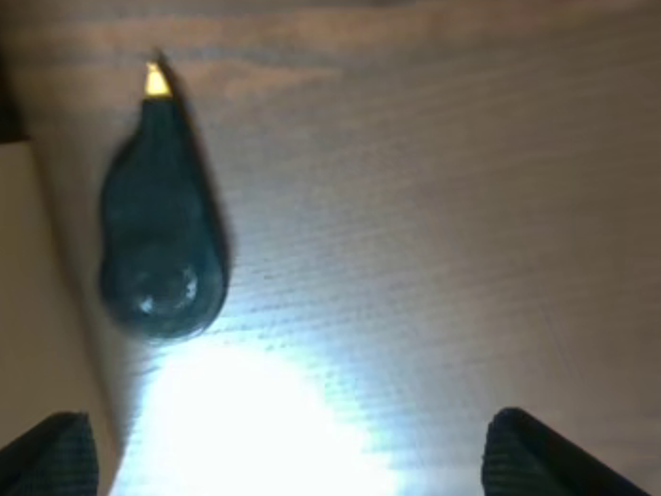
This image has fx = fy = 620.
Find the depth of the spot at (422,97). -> 22.7 cm
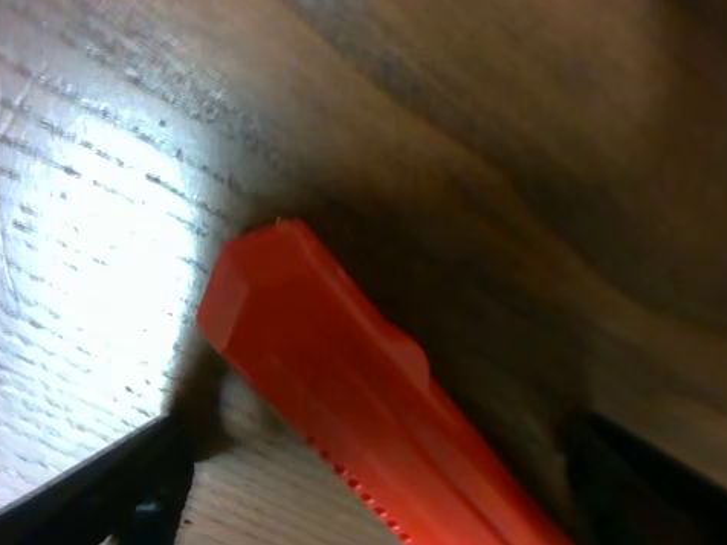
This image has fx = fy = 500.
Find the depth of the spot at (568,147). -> 7.2 cm
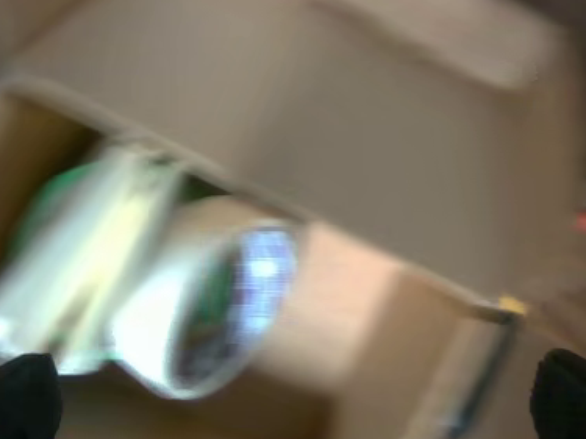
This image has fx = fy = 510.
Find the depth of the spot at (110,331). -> 18.1 cm
